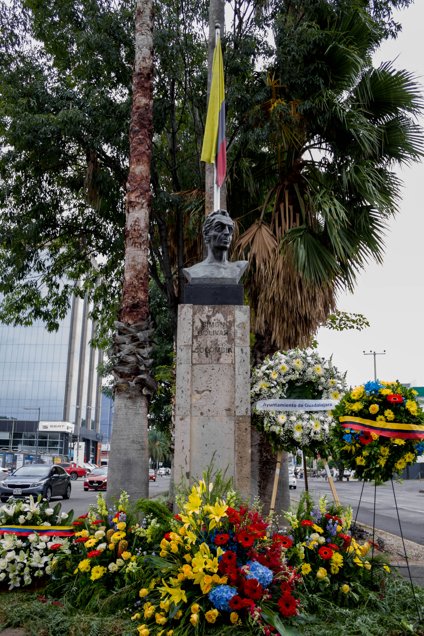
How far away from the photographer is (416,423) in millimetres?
4125

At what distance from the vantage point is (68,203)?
12164 mm

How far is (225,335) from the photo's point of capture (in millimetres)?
5668

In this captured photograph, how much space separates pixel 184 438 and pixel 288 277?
4.06 meters

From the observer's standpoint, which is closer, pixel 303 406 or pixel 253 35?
pixel 303 406

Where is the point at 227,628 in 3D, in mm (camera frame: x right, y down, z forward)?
(106, 2092, 3309)

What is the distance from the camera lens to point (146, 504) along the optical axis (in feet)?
16.1

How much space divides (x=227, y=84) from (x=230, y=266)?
6.17 meters

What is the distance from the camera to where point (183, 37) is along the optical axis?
36.7 ft

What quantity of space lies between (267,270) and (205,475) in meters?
4.79

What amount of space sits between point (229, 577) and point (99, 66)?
413 inches

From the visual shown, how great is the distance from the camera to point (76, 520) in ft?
16.9

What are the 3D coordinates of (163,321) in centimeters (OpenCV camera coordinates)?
(-176, 12, 1783)

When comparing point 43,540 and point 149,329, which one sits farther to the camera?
point 149,329

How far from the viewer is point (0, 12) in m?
11.4

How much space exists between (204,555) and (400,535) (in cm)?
919

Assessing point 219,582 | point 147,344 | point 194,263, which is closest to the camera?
point 219,582

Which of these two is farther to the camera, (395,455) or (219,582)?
(395,455)

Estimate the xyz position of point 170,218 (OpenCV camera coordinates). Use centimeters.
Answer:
(-95, -227, 1121)

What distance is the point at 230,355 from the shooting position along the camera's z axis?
5605 millimetres

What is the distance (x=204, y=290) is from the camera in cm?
577

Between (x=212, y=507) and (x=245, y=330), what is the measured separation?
2.39m

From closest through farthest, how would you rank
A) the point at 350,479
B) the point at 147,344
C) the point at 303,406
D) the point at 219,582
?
the point at 219,582 → the point at 303,406 → the point at 147,344 → the point at 350,479
